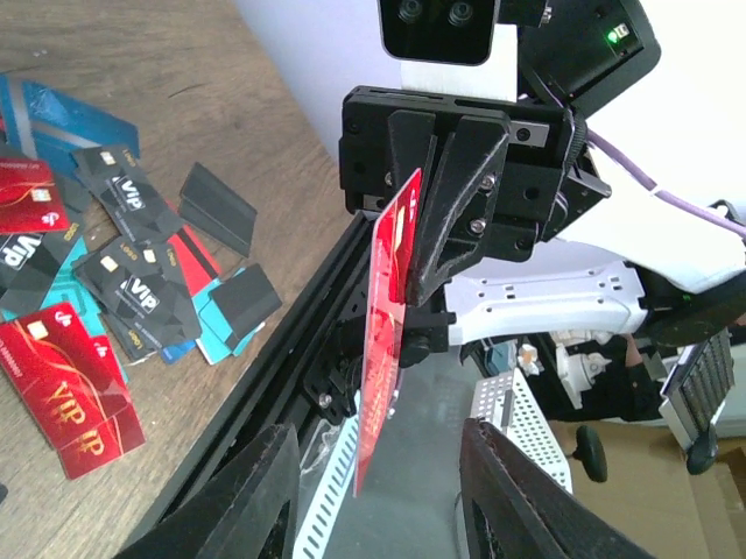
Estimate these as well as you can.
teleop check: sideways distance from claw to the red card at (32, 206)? Approximately 241 millimeters to the left.
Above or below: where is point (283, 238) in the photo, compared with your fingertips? In the photo, point (283, 238) is above the fingertips.
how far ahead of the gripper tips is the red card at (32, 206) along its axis It's 235 millimeters.
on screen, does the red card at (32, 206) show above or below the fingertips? The red card at (32, 206) appears above the fingertips in the picture.
